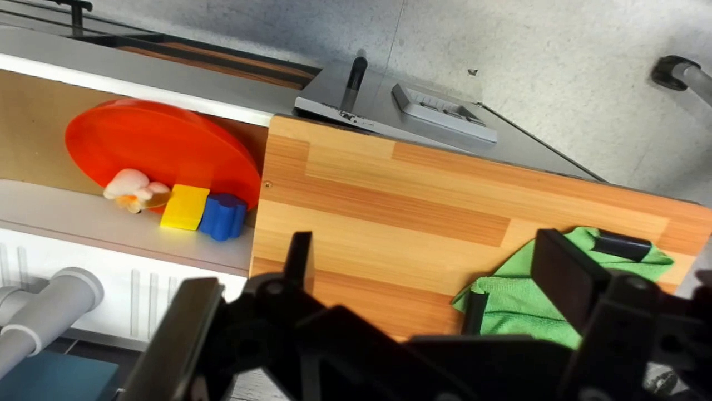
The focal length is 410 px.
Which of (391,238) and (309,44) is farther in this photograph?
(309,44)

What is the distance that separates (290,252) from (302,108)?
245mm

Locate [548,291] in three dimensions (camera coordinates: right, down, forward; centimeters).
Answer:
(7.0, 3.2, 15.0)

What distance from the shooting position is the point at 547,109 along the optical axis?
2.966ft

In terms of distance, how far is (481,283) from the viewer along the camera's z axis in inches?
14.89

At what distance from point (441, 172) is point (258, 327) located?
0.268m

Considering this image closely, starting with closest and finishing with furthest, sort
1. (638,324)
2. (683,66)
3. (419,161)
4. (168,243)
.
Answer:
(638,324) → (419,161) → (168,243) → (683,66)

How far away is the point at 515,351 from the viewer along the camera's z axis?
0.302ft

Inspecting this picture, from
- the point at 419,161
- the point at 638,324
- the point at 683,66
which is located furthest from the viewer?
the point at 683,66

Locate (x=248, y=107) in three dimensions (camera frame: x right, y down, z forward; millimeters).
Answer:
(-96, -83, 358)

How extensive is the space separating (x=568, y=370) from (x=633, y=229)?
355 millimetres

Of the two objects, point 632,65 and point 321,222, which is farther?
point 632,65

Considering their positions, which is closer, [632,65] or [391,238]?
[391,238]

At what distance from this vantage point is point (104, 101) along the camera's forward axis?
0.411 m

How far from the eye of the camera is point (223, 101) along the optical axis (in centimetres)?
36.4

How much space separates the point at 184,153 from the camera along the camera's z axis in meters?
0.430

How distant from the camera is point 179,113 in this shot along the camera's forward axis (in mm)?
372

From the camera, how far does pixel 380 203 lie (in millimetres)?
367

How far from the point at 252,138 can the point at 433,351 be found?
34.4 centimetres

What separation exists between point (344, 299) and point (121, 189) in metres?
0.264

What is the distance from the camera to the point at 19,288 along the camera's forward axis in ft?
1.333

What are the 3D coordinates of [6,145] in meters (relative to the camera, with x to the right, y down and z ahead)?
(-0.380, -0.062, 0.442)

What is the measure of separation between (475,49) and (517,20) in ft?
0.316
